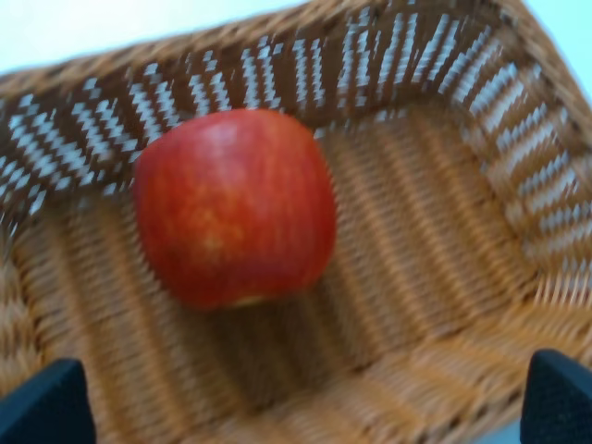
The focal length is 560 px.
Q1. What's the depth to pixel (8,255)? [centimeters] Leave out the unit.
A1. 24.3

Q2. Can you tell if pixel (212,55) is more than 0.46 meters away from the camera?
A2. No

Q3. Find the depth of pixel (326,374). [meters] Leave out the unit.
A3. 0.248

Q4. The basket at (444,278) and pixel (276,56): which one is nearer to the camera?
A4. pixel (276,56)

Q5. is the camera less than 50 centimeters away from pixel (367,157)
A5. Yes

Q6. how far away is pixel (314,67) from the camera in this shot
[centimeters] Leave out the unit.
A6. 24.7

